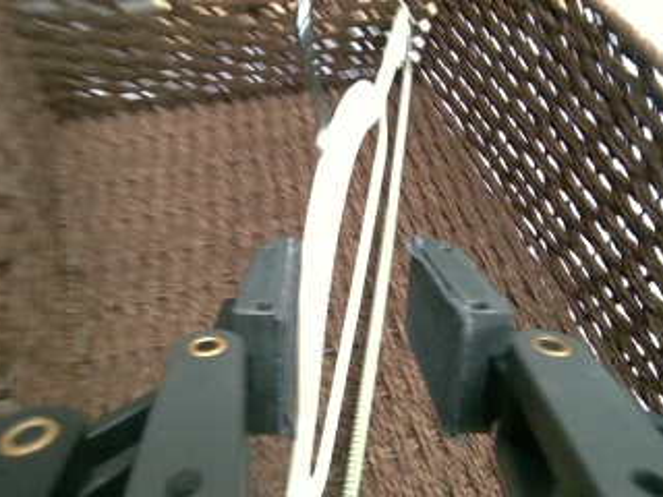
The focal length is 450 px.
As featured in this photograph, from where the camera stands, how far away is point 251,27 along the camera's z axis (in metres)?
0.265

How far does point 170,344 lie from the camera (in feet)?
0.694

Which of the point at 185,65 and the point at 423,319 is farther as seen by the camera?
the point at 185,65

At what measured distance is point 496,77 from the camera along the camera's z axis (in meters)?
0.270

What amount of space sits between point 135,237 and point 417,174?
0.172 metres

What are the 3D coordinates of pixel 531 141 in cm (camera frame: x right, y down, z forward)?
(11.0, -5.9, 25.5)

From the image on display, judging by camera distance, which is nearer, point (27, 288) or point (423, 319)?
point (423, 319)

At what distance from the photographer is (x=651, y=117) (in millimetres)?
192

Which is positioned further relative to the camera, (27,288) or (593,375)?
(27,288)

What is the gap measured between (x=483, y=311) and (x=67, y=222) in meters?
0.229

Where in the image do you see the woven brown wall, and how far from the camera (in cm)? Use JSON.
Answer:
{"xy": [595, 187], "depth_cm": 22.3}

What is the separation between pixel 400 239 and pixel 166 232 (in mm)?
132

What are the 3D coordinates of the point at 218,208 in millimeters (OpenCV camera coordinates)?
(-65, -23, 254)

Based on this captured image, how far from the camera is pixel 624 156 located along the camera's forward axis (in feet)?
0.676

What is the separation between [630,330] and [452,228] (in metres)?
0.100

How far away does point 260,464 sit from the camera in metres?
0.194

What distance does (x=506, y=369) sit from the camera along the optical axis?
2.84 inches

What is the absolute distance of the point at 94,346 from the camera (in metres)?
0.205

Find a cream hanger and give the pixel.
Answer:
[324,272]
